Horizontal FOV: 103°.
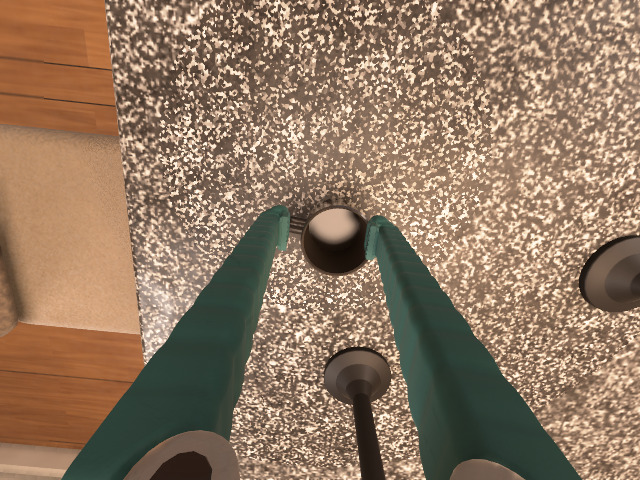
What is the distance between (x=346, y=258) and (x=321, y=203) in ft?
0.285

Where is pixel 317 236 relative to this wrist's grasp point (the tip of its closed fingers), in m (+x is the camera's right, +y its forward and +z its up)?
(-0.013, 0.100, -0.005)

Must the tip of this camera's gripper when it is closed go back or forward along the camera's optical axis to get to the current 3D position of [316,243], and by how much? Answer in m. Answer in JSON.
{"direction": "forward", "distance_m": 0.103}

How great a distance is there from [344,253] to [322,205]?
93 millimetres

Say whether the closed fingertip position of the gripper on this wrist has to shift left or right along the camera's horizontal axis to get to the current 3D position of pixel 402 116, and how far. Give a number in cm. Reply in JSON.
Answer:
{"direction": "right", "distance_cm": 10.7}

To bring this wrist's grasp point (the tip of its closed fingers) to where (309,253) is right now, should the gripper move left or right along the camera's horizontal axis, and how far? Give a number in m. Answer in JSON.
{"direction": "left", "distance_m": 0.023}

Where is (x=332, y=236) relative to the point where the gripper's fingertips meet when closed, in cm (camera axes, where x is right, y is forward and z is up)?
(1.1, 10.0, -0.5)

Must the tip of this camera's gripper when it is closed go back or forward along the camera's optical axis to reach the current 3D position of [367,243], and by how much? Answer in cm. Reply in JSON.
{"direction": "back", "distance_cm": 2.1}

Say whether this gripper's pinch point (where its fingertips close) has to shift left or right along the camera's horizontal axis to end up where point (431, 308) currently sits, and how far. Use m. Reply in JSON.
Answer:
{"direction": "right", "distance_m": 0.040}

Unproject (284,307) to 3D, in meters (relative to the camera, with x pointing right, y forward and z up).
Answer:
(-0.062, 0.445, -0.117)

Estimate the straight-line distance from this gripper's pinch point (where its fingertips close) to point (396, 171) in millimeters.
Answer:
158

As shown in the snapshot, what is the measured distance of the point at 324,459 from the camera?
1.787ft

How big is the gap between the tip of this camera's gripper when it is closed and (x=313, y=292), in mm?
168

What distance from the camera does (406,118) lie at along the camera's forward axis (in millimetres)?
359

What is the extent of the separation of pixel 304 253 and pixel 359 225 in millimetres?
118

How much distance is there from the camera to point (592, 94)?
0.348 metres

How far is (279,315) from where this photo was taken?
45.0cm

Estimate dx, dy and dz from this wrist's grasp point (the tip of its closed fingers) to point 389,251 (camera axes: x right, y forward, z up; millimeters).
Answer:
(45, -105, -19)

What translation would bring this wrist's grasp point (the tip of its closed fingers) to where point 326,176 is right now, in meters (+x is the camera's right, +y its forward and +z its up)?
(0.001, 0.080, 0.085)

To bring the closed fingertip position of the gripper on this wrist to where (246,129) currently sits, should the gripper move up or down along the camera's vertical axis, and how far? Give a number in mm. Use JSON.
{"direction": "up", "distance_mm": 148}
